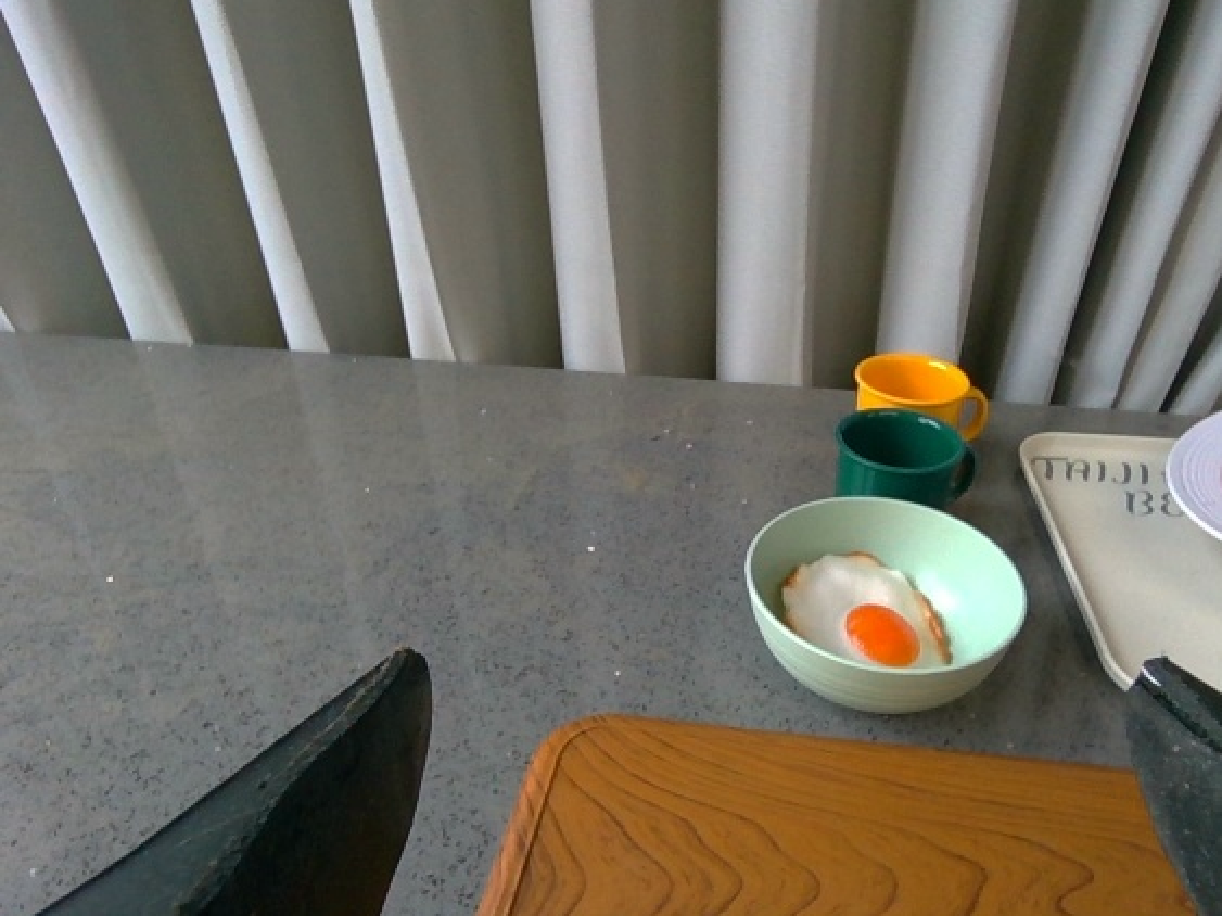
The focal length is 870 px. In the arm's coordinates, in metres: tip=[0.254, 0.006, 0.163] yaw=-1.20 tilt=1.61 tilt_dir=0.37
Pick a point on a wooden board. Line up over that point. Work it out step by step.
Wooden board: pixel (686, 864)
Going straight down, the gripper lands: below the image
Error right in the image ≈ -0.005 m
Error up in the image ≈ 0.141 m
Image right, in the arm's axes = (cos(yaw), sin(yaw)) = (cos(-1.20), sin(-1.20)) = (0.362, -0.932)
Image up, in the arm's axes = (-sin(yaw), cos(yaw)) = (0.932, 0.362)
Move = error right × image right + error up × image up = -0.005 × (0.362, -0.932) + 0.141 × (0.932, 0.362) = (0.130, 0.056) m
Goal = tip + move = (0.254, 0.006) + (0.130, 0.056) = (0.384, 0.062) m
Length of the move = √(0.130² + 0.056²) = 0.142 m
Lined up before moving (within 0.02 m)? 0.142 ≥ 0.02, so no
